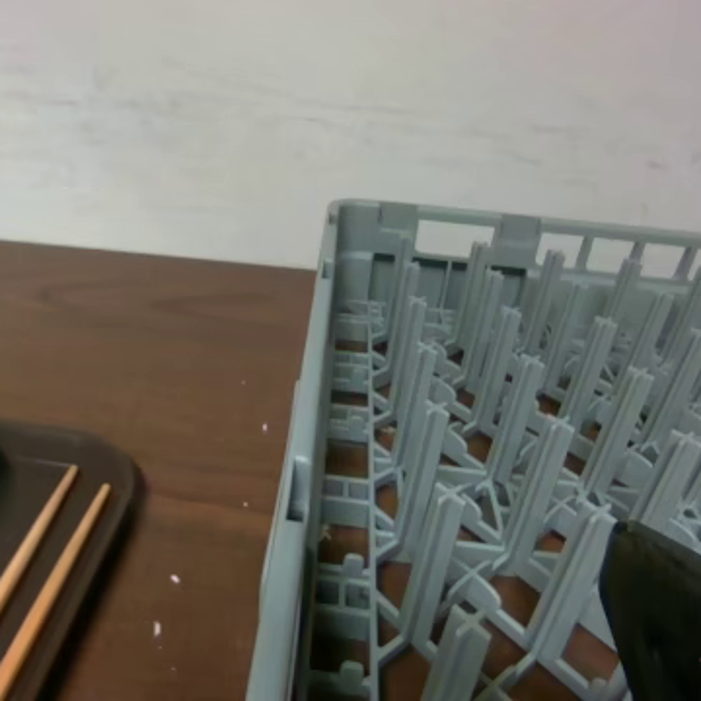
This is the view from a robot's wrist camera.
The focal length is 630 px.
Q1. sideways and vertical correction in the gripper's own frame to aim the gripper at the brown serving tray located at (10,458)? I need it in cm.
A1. 15.3 cm to the left and 13.2 cm down

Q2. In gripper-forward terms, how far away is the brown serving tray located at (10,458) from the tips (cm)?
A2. approximately 22.3 cm

